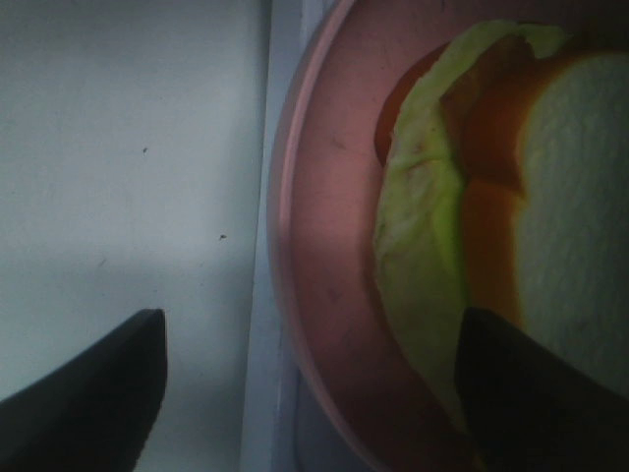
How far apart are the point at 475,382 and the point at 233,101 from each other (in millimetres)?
143

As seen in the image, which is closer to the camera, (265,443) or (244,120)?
(265,443)

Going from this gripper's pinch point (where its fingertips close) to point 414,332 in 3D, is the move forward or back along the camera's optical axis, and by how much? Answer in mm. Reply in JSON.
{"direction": "forward", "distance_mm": 45}

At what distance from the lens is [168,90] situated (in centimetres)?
19.1

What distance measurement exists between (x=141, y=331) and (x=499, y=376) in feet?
0.24

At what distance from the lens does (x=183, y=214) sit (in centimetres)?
19.8

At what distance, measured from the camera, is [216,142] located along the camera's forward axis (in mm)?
201

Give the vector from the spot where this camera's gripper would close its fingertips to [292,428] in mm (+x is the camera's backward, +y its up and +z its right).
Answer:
(-56, -44, -8)

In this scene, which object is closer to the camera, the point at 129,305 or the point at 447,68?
the point at 447,68

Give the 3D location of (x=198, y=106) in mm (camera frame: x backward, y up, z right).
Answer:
(-197, 44, -46)

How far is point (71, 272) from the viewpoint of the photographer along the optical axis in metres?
0.18

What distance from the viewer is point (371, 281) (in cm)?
16.5

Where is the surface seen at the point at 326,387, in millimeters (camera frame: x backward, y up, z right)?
(-156, -54, 4)

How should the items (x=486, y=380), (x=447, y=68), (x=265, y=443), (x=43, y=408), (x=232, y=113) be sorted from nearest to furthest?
(x=43, y=408) → (x=486, y=380) → (x=447, y=68) → (x=265, y=443) → (x=232, y=113)

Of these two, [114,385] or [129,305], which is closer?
[114,385]

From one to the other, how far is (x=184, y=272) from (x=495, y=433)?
0.13 m

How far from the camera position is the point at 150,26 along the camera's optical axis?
0.19m

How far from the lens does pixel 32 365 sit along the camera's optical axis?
176 millimetres

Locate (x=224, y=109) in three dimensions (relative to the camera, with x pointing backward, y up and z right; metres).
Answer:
(-0.202, 0.044, -0.037)

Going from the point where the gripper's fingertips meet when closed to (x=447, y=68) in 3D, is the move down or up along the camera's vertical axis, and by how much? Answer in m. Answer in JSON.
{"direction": "up", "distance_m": 0.077}

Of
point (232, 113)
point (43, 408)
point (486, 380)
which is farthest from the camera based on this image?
point (232, 113)

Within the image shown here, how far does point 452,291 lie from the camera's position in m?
0.16

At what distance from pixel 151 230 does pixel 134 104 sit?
0.158 ft

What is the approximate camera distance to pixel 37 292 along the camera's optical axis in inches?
6.93

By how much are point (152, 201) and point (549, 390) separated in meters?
0.15

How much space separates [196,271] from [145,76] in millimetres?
79

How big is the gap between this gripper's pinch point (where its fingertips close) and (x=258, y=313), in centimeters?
7.2
